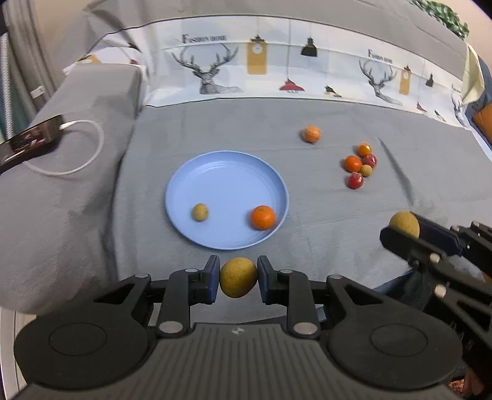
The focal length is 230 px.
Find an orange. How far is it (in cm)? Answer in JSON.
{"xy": [262, 217], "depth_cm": 34.0}
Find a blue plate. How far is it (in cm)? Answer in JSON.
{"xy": [233, 182], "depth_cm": 40.2}
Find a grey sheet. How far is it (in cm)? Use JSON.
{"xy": [433, 170], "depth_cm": 47.5}
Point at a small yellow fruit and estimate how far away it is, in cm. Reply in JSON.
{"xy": [405, 221], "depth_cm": 13.5}
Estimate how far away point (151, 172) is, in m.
0.411
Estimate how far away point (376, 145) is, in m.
0.504
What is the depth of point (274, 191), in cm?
39.2
